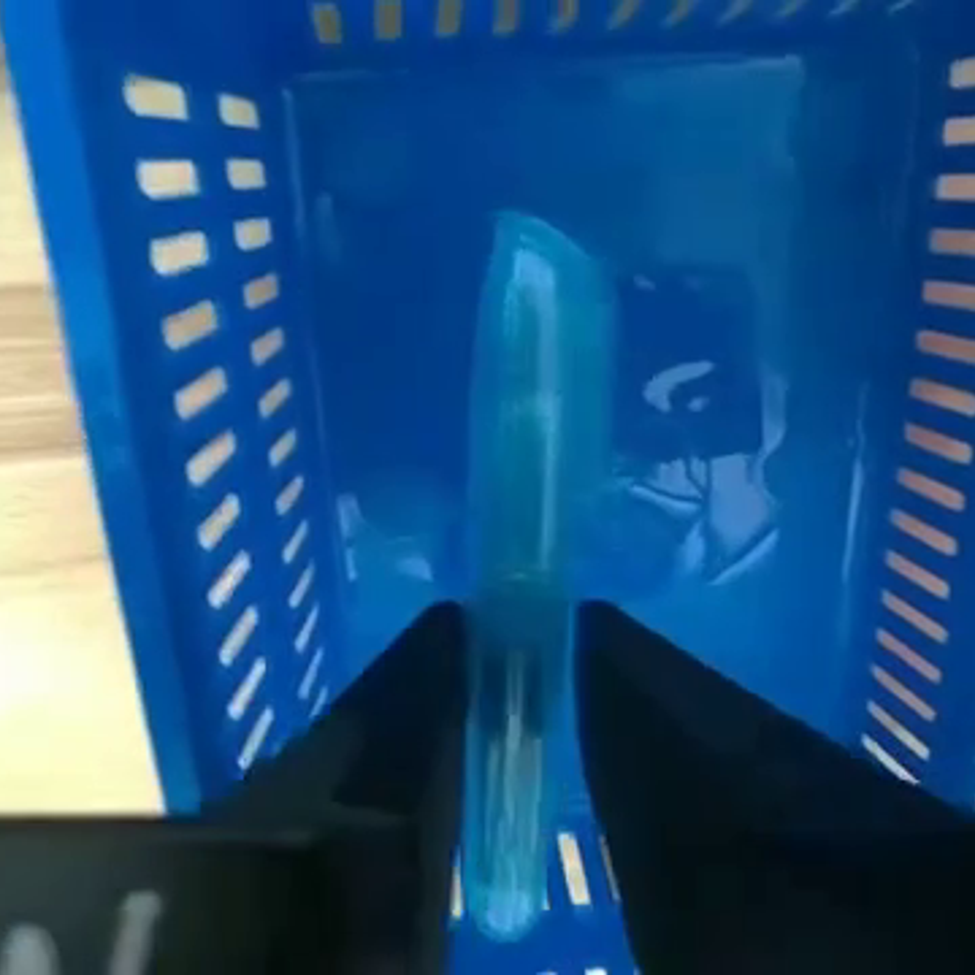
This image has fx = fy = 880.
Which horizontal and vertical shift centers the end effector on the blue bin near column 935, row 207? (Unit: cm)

5.8 centimeters right and 5.2 centimeters up

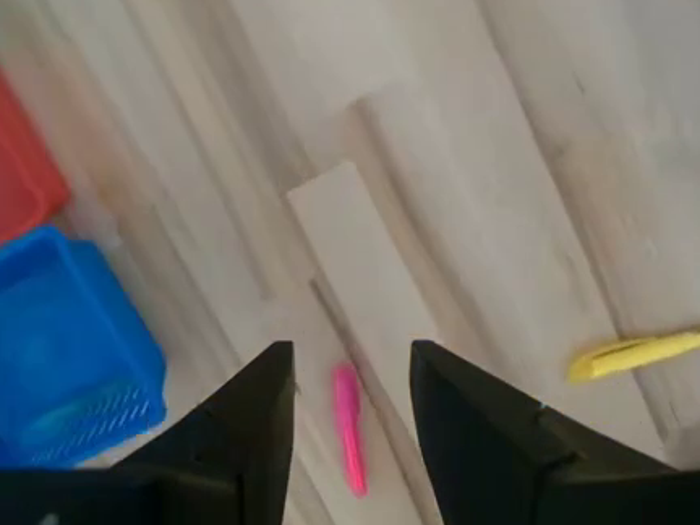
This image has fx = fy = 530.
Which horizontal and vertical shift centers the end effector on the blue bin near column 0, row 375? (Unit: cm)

20.4 centimeters left and 11.4 centimeters down

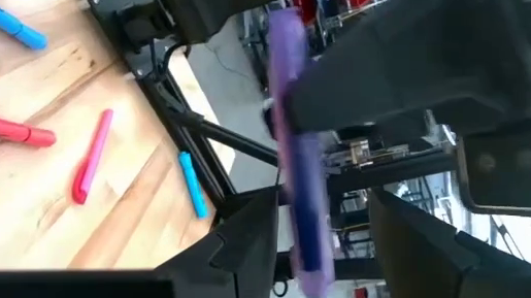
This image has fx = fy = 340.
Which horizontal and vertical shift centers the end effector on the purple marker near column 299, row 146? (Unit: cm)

0.9 centimeters left and 2.2 centimeters up

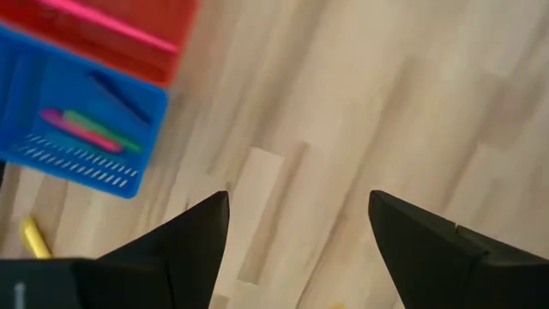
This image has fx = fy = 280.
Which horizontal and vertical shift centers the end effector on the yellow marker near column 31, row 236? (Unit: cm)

29.4 centimeters left and 13.9 centimeters down

